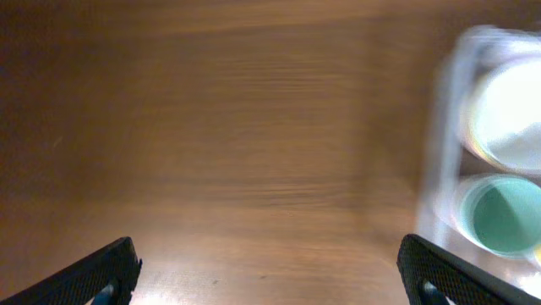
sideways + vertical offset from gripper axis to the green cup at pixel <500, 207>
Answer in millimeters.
245mm right and 106mm down.
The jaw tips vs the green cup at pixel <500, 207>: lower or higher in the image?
Lower.
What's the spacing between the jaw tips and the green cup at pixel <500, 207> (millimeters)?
313mm.
